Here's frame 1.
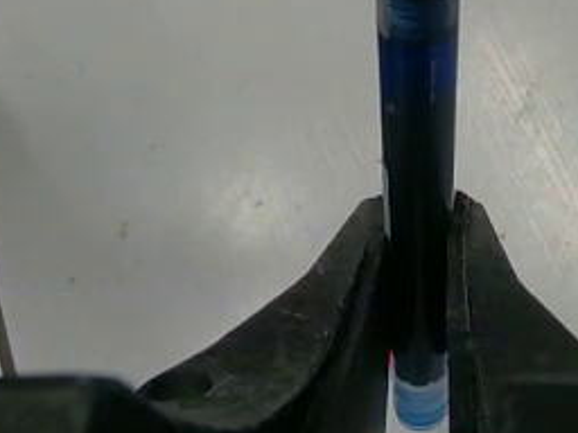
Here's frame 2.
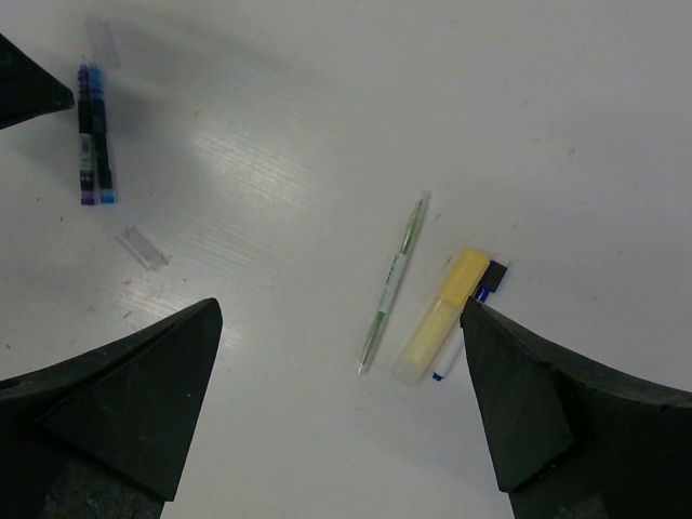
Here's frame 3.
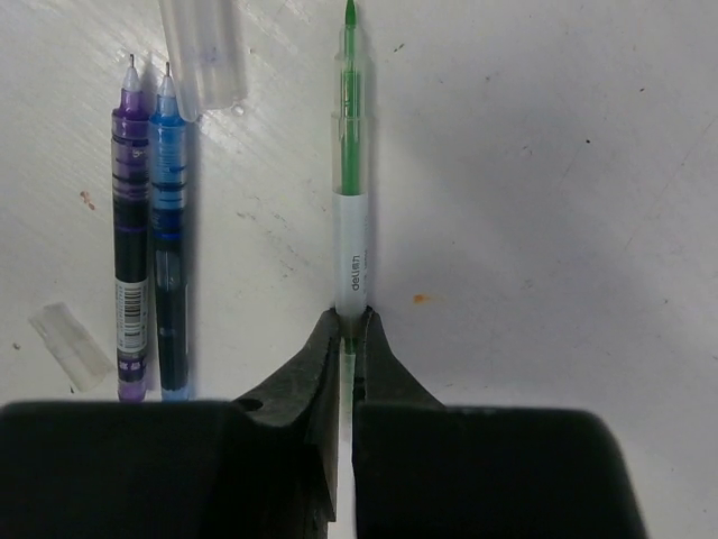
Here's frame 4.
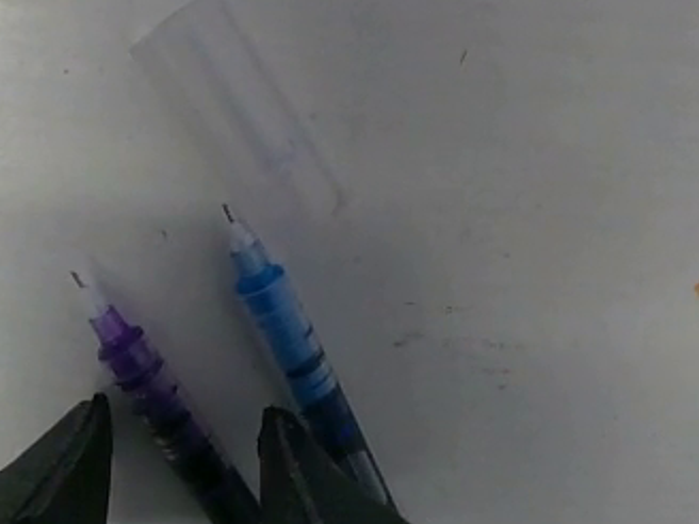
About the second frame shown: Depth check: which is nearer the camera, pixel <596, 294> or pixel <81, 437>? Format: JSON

{"value": "pixel <81, 437>"}

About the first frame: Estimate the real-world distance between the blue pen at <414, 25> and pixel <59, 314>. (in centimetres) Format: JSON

{"value_cm": 48.1}

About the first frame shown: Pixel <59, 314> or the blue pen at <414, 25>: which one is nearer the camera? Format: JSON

{"value": "blue pen at <414, 25>"}

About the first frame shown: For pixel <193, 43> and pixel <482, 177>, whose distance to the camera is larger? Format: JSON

{"value": "pixel <193, 43>"}

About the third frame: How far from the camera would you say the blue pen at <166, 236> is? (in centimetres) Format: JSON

{"value_cm": 12.9}

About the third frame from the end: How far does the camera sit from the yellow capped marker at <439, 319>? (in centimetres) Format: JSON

{"value_cm": 32.8}

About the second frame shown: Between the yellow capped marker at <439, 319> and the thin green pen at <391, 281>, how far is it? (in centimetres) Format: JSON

{"value_cm": 4.7}

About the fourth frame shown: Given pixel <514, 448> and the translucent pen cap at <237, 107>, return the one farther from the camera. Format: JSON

{"value": "pixel <514, 448>"}

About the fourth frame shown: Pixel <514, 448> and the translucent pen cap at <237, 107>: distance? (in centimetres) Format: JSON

{"value_cm": 8.8}

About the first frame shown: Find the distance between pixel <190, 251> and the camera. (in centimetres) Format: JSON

{"value_cm": 53.4}

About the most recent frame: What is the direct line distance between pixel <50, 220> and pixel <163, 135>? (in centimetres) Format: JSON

{"value_cm": 2.3}

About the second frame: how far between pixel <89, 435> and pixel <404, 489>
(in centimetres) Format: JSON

{"value_cm": 31.8}

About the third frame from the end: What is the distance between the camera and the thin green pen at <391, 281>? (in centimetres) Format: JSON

{"value_cm": 33.9}

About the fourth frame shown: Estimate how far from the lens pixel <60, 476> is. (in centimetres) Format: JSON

{"value_cm": 10.0}

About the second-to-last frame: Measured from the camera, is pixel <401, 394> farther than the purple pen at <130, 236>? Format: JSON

{"value": false}

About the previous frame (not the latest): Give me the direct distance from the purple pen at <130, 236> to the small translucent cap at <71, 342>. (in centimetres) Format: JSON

{"value_cm": 6.3}

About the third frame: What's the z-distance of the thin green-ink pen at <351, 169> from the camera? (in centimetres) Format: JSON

{"value_cm": 12.0}

